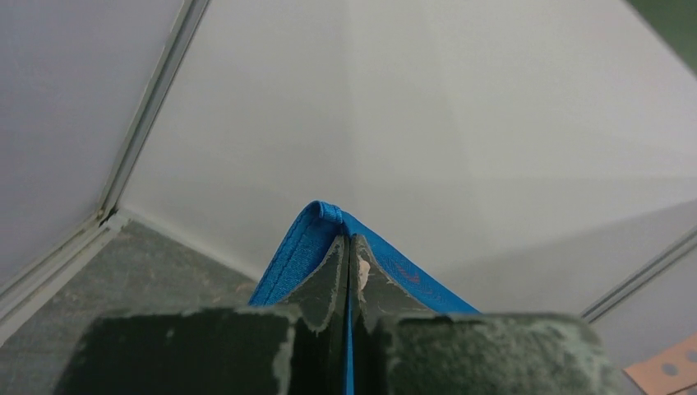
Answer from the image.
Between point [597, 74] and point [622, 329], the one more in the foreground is point [597, 74].
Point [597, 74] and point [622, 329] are 0.688 m apart.
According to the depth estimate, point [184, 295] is 0.728 m from the camera.
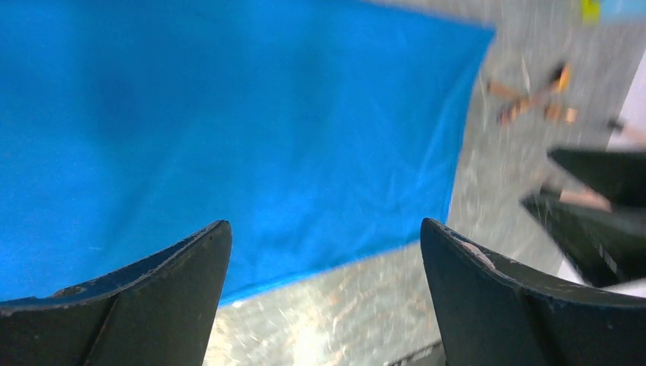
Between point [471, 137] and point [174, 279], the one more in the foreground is point [174, 279].
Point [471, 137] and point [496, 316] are 0.340 m apart.
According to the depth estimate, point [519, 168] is 0.473 m from the camera.
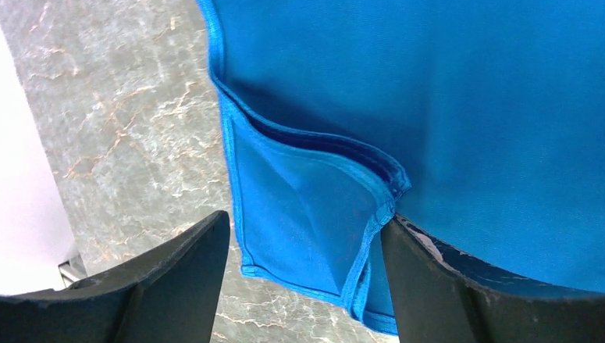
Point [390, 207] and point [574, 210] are 0.066 m apart.
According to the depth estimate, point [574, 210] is 0.120 m from the camera.
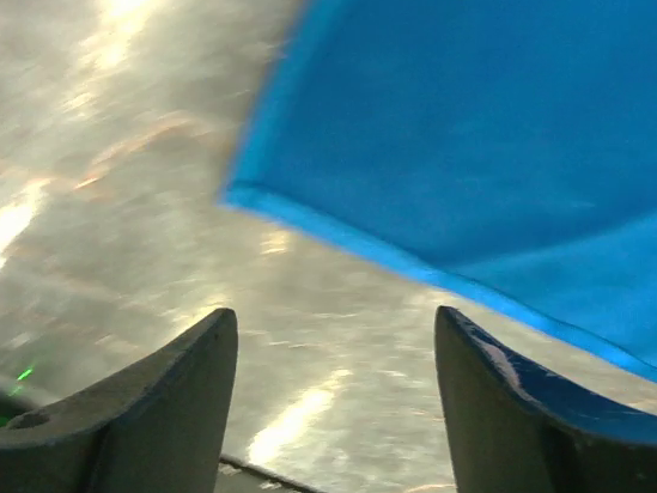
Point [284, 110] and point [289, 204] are 0.034 m apart.
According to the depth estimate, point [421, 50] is 0.156 m from the camera.
